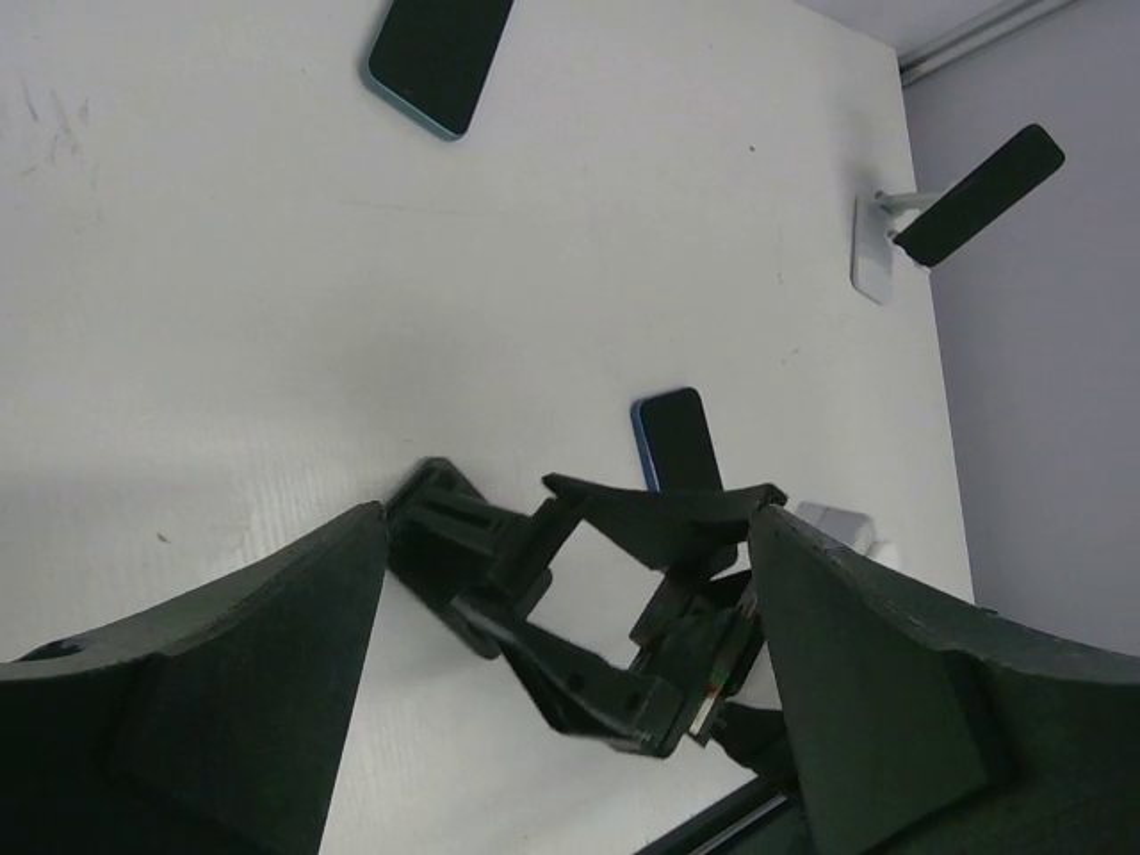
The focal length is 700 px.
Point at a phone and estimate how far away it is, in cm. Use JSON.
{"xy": [430, 61], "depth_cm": 42.7}
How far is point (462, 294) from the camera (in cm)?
43.9
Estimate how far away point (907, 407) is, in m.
0.758
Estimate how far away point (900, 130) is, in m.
0.803
